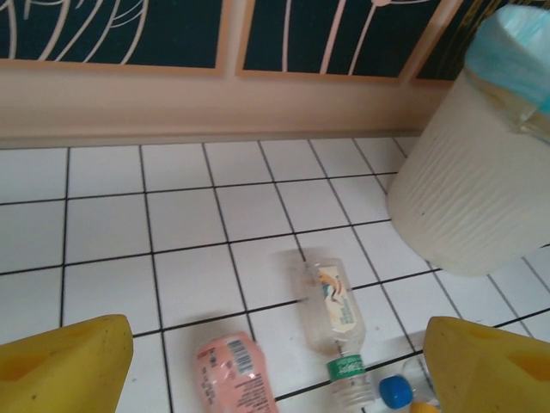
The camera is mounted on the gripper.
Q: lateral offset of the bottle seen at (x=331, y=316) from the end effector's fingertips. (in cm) 6.1 centimeters right
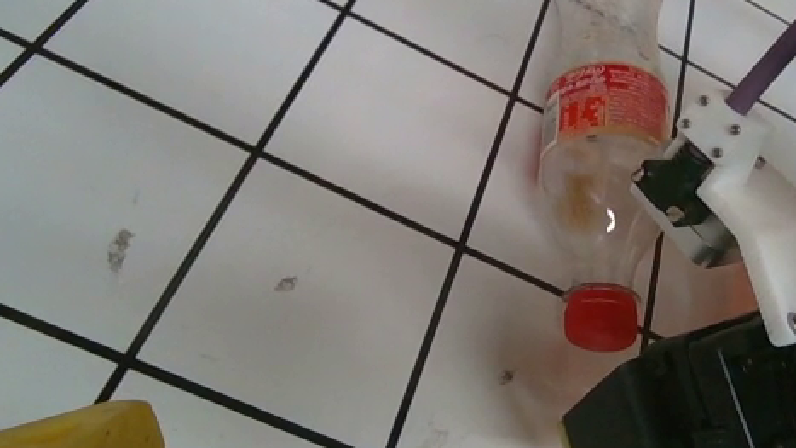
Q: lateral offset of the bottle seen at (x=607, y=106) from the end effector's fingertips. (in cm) 5.4 centimeters right
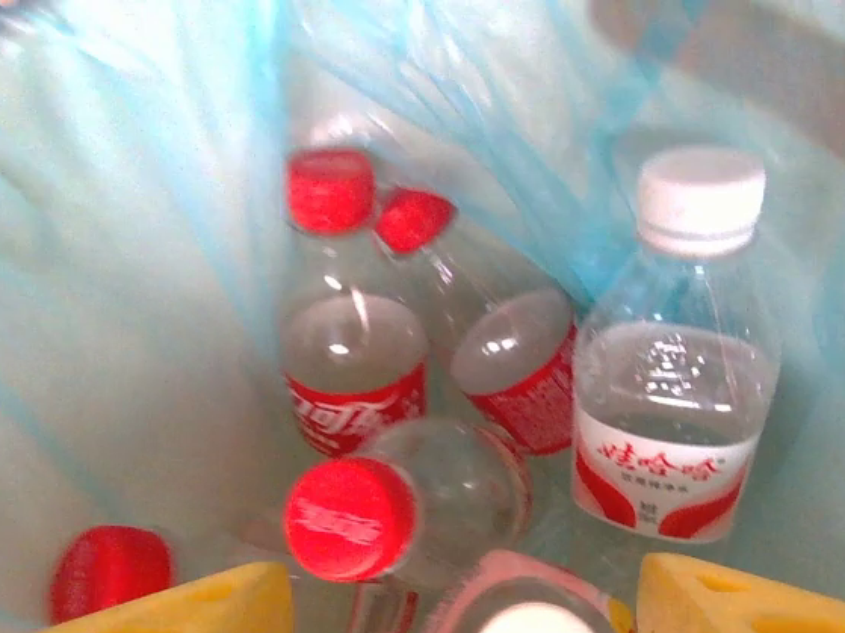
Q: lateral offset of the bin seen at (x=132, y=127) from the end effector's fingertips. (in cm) 7.6 centimeters left
